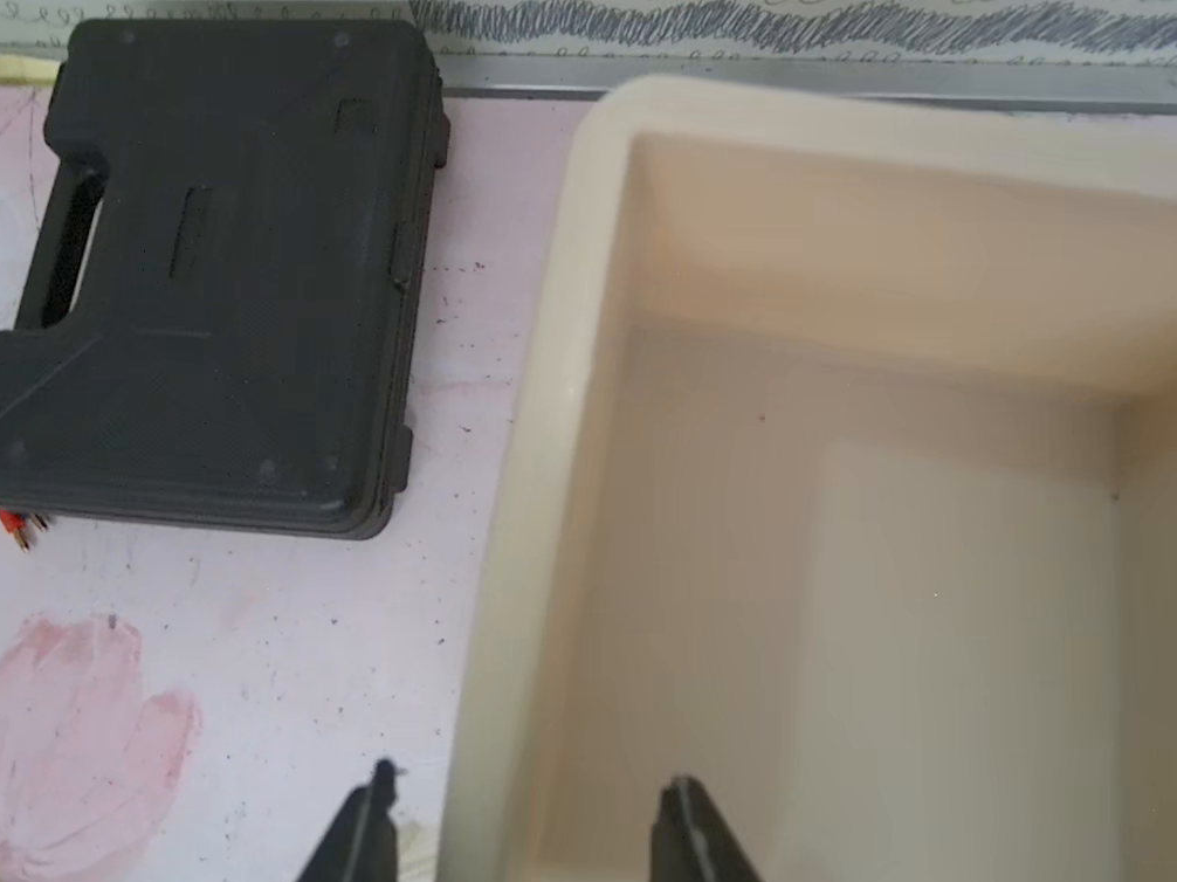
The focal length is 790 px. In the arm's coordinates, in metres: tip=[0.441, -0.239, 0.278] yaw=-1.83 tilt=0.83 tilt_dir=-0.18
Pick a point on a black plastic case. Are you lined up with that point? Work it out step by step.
Black plastic case: pixel (193, 380)
Going straight down, the gripper lands at: (526, 828)
Gap right in the picture ≈ -0.156 m
Gap up in the picture ≈ 0.130 m
Picture right, in the arm's axes = (cos(yaw), sin(yaw)) = (cos(-1.83), sin(-1.83)) = (-0.256, -0.967)
Picture up, in the arm's axes = (-sin(yaw), cos(yaw)) = (0.967, -0.256)
Move = gap right × picture right + gap up × picture up = -0.156 × (-0.256, -0.967) + 0.130 × (0.967, -0.256) = (0.166, 0.118) m
Goal = tip + move = (0.441, -0.239) + (0.166, 0.118) = (0.607, -0.121) m
Distance to move = √(0.166² + 0.118²) = 0.204 m
Lined up (within 0.02 m)? 0.204 ≥ 0.02, so no
